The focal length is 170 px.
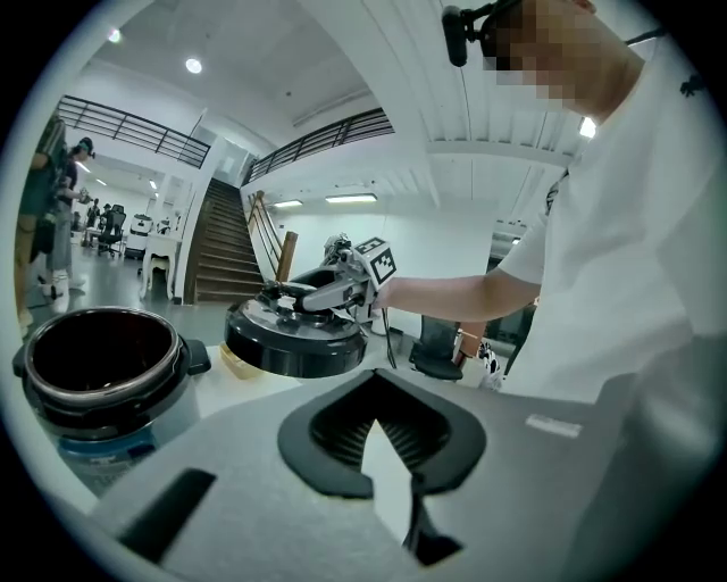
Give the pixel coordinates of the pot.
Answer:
(100, 370)

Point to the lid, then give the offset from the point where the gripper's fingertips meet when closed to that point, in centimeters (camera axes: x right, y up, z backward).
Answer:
(297, 341), offset (-9.5, -1.2, -8.7)

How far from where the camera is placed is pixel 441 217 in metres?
2.764

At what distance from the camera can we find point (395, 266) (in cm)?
32.1

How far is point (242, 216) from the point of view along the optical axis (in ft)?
12.249

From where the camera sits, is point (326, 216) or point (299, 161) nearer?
point (299, 161)

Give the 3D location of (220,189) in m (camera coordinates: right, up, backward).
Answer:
(-4.214, 2.859, -3.618)

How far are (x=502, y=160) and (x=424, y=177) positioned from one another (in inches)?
50.71

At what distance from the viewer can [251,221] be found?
366.9 centimetres

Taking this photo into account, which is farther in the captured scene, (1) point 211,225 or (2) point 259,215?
(2) point 259,215

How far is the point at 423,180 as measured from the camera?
2.446 m

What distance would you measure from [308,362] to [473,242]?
305.6 centimetres

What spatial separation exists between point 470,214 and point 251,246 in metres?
4.478

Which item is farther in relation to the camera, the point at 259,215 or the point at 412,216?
the point at 259,215

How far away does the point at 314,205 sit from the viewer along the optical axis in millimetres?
4210

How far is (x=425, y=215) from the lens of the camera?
2.898 meters

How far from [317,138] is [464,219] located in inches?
133.26

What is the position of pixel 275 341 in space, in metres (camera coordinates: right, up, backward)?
(-0.110, -0.063, -0.185)

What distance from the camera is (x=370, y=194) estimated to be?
9.062 feet
